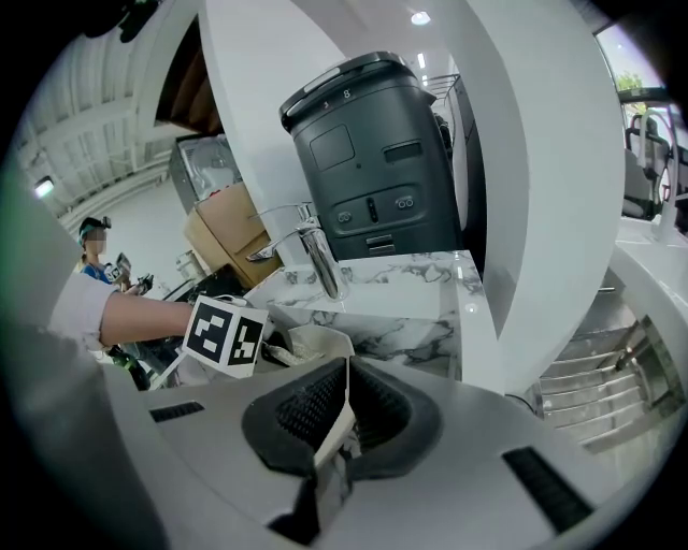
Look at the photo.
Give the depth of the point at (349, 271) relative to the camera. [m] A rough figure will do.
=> 0.32 meters
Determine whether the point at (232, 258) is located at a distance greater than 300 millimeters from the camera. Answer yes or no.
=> yes
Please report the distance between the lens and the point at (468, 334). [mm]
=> 115 millimeters
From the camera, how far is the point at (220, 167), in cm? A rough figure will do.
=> 111 centimeters
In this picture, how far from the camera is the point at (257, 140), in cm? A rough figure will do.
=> 56 centimeters
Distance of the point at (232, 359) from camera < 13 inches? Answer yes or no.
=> yes
